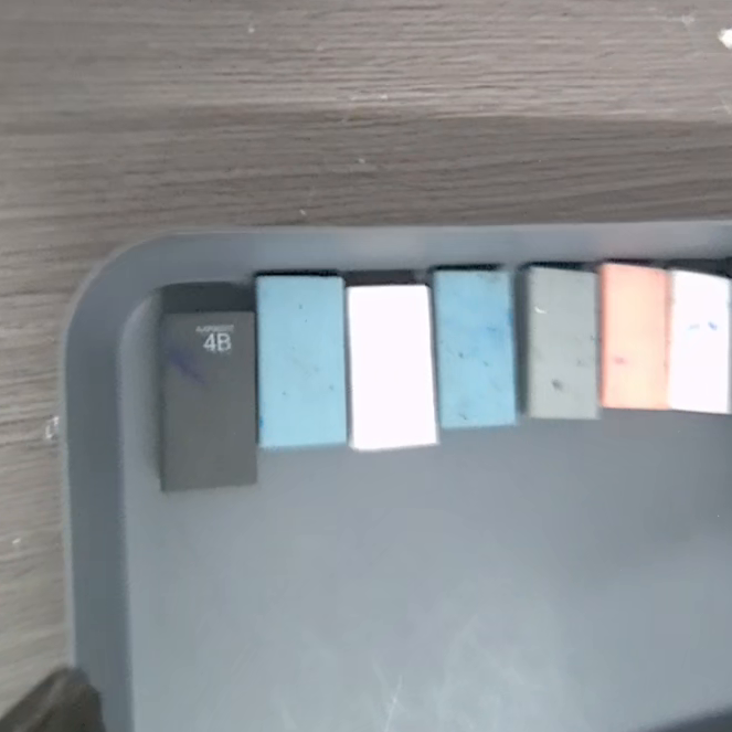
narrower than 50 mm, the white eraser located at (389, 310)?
Yes
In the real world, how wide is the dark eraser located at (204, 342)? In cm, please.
2.5 cm
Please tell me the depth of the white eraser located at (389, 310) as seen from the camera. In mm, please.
214 mm
